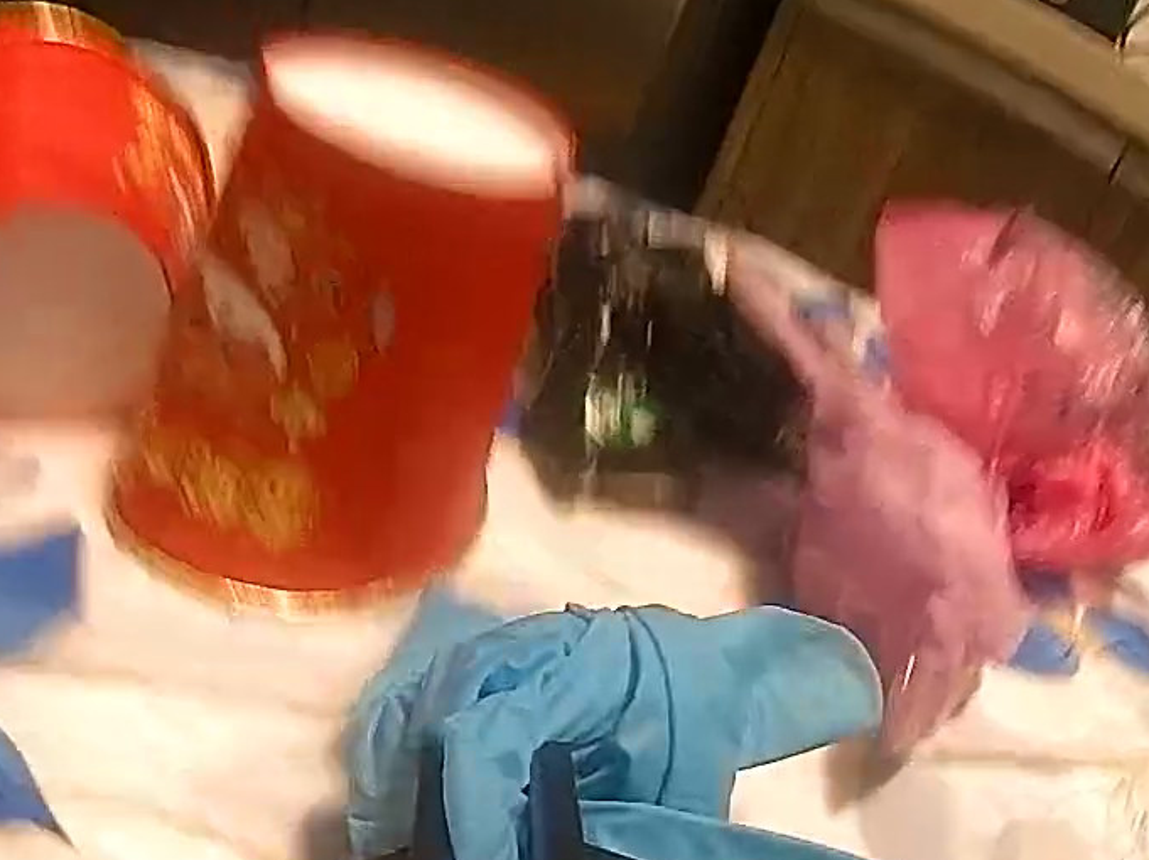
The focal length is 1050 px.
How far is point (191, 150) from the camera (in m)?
0.224
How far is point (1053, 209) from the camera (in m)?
0.739
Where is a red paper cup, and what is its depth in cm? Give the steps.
Pixel: (311, 444)
Endpoints: (192, 276), (510, 388)
Size in pixels = sqrt((510 - 192)^2 + (388 - 276)^2) = 337 px
Actual size ≈ 5.5 cm
Distance = focal length * actual size / size in pixels = 1050 * 5.5 / 337 = 17.1 cm
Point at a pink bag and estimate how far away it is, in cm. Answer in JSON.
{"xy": [1023, 344], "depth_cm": 25.2}
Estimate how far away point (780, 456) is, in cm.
23.6
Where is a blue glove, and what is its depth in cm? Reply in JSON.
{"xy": [667, 704], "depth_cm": 13.3}
